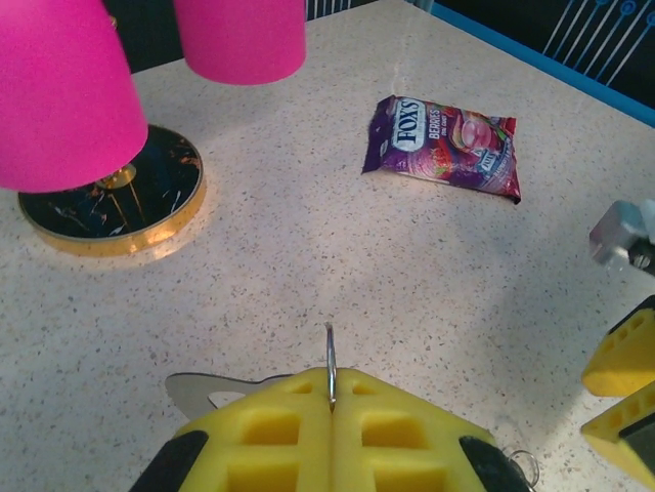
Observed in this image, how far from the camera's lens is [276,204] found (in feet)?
1.249

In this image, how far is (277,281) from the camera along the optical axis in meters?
0.329

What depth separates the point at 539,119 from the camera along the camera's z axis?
51.1cm

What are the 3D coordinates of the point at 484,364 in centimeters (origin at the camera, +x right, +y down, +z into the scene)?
(11.9, 9.0, 30.0)

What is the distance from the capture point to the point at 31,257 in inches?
12.66

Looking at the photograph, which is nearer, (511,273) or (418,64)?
(511,273)

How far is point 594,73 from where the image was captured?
60.2 cm

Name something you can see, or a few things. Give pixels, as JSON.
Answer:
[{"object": "keyring", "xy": [331, 354]}]

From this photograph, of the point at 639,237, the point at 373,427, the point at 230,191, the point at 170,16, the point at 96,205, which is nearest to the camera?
the point at 373,427

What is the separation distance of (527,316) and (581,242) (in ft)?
0.385

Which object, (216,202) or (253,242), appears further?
(216,202)

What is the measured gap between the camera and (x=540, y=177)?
0.440m

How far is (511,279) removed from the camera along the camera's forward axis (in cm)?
35.1

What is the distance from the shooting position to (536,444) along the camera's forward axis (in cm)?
26.8

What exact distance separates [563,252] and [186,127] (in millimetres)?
408

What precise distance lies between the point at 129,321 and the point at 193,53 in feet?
0.636

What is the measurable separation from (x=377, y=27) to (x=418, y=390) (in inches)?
22.37

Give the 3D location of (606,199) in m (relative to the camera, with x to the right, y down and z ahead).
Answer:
(0.303, -0.050, 0.428)
